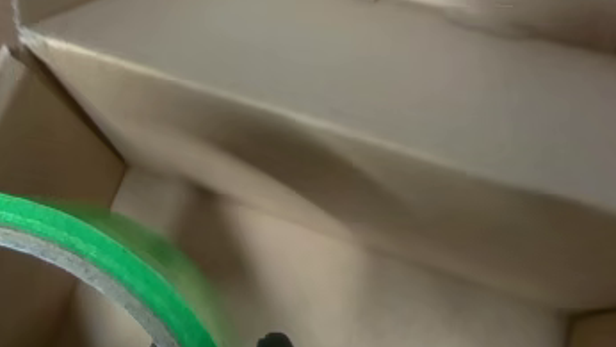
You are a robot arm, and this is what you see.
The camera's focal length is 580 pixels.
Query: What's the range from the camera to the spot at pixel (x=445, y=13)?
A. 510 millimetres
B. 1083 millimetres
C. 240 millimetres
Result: C
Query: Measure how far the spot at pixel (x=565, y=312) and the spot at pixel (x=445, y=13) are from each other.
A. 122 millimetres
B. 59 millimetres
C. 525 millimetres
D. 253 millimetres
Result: A
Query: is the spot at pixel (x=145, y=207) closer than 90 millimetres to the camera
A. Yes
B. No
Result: B
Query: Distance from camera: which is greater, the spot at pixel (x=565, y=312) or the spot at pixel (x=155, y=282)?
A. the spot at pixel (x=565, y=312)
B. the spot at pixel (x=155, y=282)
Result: A
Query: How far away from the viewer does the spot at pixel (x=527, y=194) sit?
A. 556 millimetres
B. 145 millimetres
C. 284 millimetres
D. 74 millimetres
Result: B
